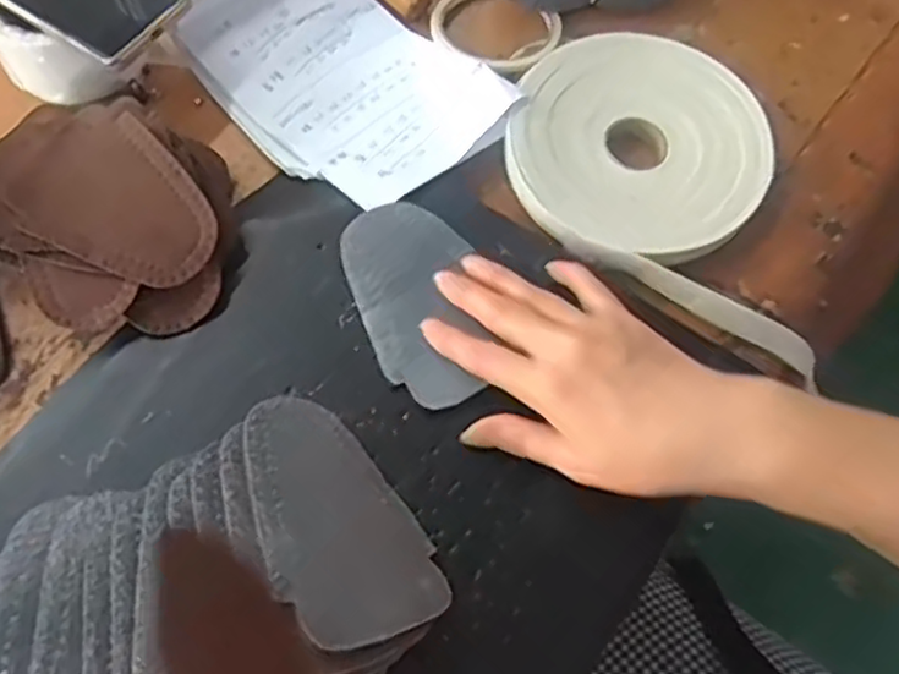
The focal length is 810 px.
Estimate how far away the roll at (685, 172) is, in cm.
51.0
